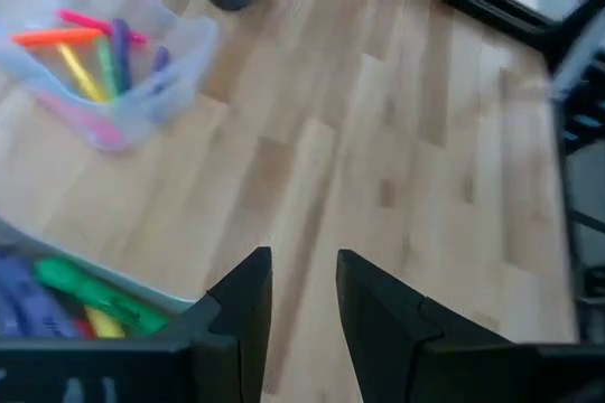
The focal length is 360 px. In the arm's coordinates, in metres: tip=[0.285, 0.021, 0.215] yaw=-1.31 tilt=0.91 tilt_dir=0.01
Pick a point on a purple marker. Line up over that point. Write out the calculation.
Purple marker: pixel (18, 296)
Where the gripper would land: (213, 356)
Error right in the image ≈ -0.136 m
Error up in the image ≈ 0.028 m
Image right, in the arm's axes = (cos(yaw), sin(yaw)) = (cos(-1.31), sin(-1.31)) = (0.258, -0.966)
Image up, in the arm's axes = (-sin(yaw), cos(yaw)) = (0.966, 0.258)
Move = error right × image right + error up × image up = -0.136 × (0.258, -0.966) + 0.028 × (0.966, 0.258) = (-0.008, 0.139) m
New position = tip + move = (0.285, 0.021) + (-0.008, 0.139) = (0.277, 0.160) m
Distance to move = √((-0.008)² + 0.139²) = 0.139 m
Lined up already (within 0.02 m)? 0.139 ≥ 0.02, so no
